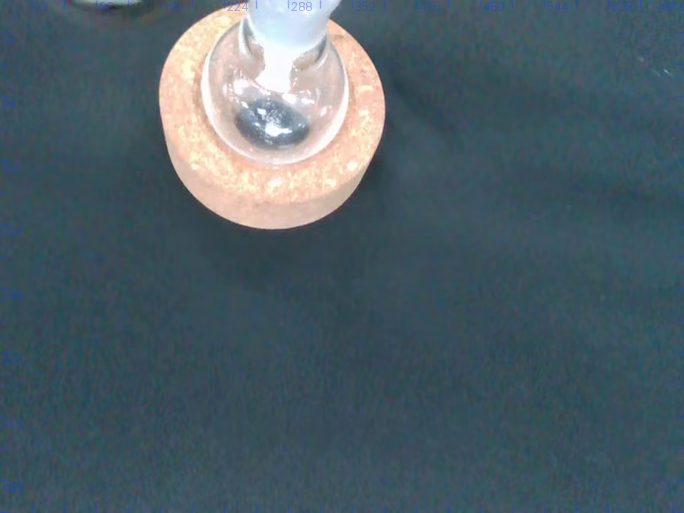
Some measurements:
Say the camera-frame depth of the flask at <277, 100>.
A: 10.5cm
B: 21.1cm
B: 21.1cm
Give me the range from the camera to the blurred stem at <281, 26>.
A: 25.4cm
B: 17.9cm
B: 17.9cm
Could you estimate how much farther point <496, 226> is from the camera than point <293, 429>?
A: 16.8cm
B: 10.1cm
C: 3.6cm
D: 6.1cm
C: 3.6cm
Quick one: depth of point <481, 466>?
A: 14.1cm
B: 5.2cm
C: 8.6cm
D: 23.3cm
D: 23.3cm
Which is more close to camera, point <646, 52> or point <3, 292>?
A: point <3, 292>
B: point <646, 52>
A: point <3, 292>
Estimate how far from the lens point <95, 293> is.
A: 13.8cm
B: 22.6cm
B: 22.6cm
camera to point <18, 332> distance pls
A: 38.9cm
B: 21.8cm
B: 21.8cm
